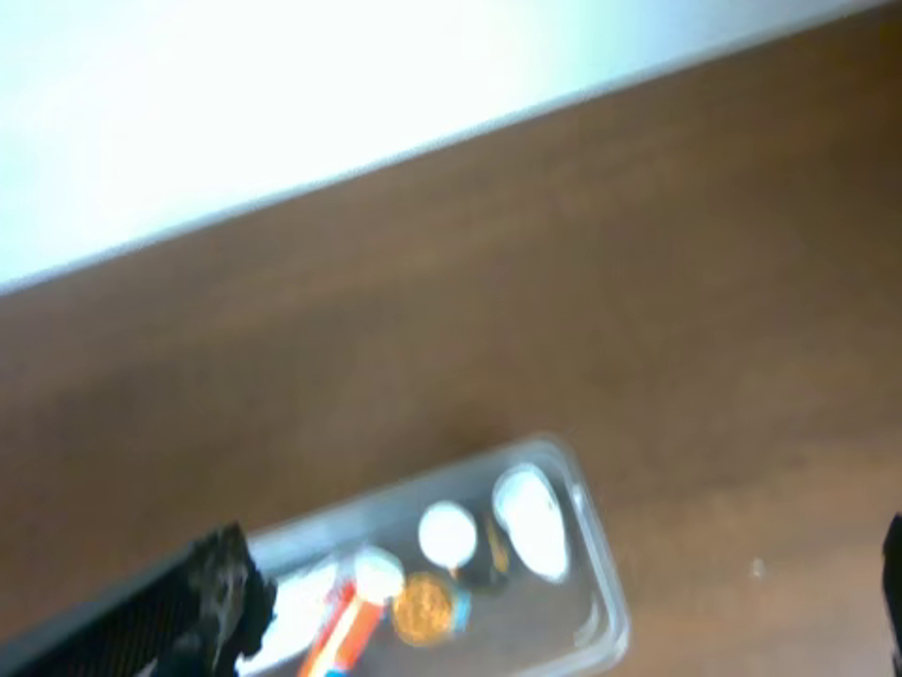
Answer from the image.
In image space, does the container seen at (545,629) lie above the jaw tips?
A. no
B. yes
A
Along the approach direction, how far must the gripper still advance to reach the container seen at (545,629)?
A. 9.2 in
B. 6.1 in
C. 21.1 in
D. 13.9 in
A
